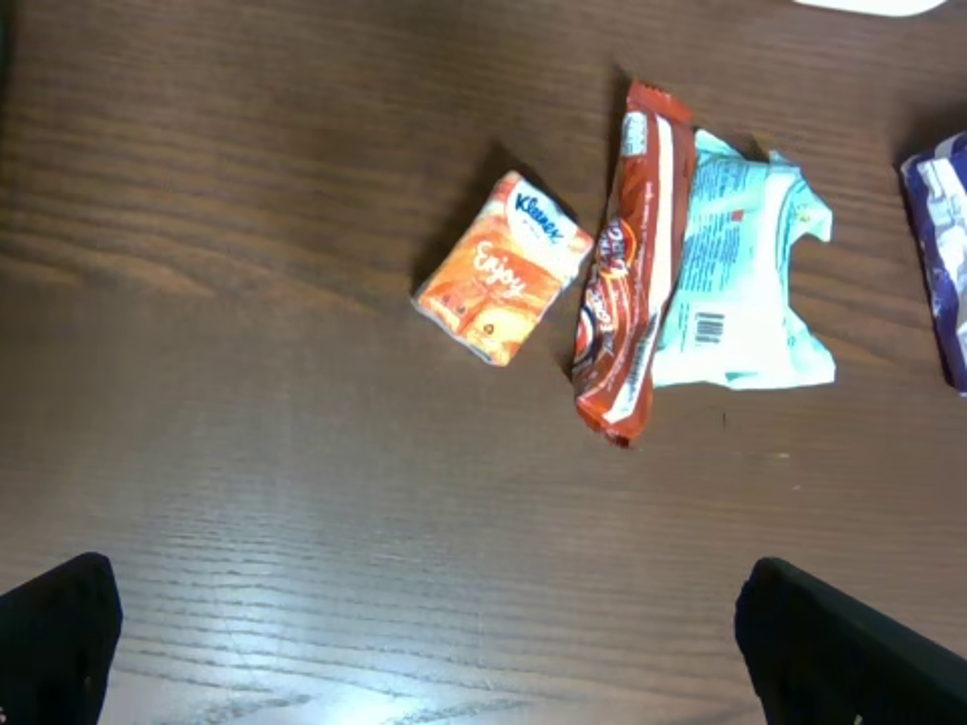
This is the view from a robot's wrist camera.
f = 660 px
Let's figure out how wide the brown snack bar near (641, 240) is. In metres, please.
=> 0.04
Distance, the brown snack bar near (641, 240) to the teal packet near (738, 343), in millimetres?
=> 63
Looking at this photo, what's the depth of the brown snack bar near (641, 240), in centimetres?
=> 30
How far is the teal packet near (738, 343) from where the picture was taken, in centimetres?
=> 29
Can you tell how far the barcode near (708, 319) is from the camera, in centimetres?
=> 30
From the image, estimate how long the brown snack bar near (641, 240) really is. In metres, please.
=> 0.16
